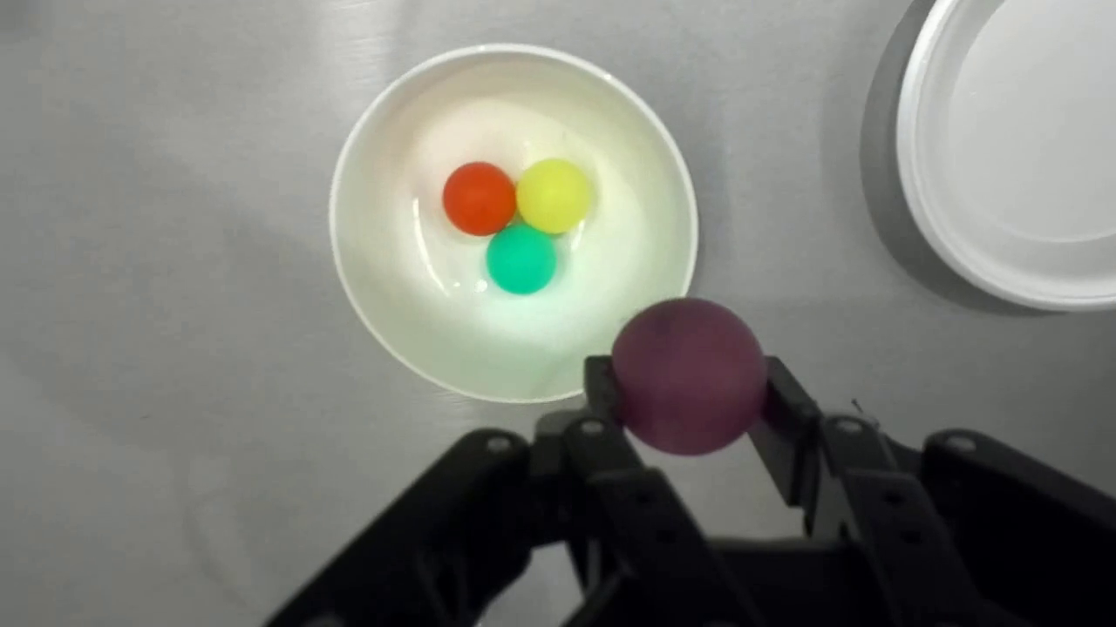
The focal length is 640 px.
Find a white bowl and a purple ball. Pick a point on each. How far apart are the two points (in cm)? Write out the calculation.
White bowl: at (629, 234), depth ≈ 35.7 cm
Purple ball: at (688, 376), depth ≈ 15.4 cm
Offset across the image ≈ 6.0 cm
Depth offset = 35.7 − 15.4 = 20.3 cm
Total distance = √(offset across the image² + depth offset²) = √(6.0² + 20.3²) = 21.2 cm
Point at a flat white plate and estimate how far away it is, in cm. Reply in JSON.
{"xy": [1029, 130], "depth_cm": 34.9}
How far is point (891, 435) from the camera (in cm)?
42.6
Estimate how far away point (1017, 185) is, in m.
0.360
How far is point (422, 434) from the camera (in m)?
0.438
